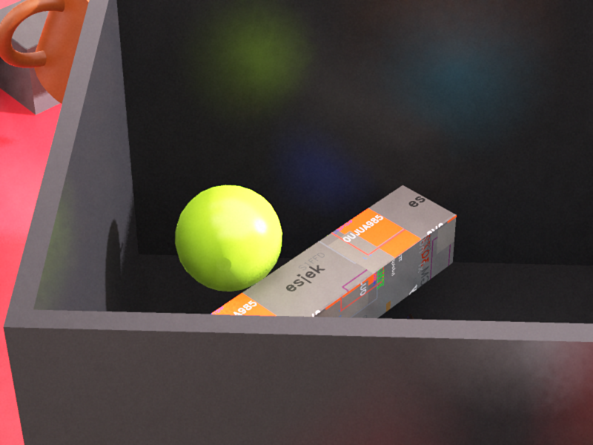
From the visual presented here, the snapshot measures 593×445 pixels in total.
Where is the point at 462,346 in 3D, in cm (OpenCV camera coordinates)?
(7.0, 5.3, 59.1)

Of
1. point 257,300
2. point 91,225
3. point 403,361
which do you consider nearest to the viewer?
point 403,361

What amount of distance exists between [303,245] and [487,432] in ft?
1.101

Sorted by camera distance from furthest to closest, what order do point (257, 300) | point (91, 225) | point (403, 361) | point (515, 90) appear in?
1. point (515, 90)
2. point (257, 300)
3. point (91, 225)
4. point (403, 361)

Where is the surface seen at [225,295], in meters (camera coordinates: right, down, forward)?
(-0.047, 0.048, 0.921)

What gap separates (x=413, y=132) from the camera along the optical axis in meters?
0.878

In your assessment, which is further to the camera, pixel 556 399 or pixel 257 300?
pixel 257 300

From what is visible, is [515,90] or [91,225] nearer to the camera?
[91,225]

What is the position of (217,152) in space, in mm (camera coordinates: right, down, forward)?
(-51, -45, 893)

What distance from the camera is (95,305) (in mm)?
771

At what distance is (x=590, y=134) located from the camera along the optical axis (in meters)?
0.876

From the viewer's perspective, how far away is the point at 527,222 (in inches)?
36.38

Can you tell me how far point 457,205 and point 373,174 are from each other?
0.200 feet

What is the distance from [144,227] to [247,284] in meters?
0.150

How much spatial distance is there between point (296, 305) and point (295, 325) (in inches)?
8.08

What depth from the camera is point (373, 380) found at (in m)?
0.606

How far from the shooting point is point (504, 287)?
36.61 inches

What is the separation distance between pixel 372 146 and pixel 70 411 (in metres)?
0.329

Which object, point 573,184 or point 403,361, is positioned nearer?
point 403,361

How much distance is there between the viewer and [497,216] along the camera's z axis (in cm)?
92.1

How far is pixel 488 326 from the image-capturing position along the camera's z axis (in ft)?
1.948

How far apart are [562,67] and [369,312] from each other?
18.9 centimetres

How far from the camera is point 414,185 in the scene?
0.906 m
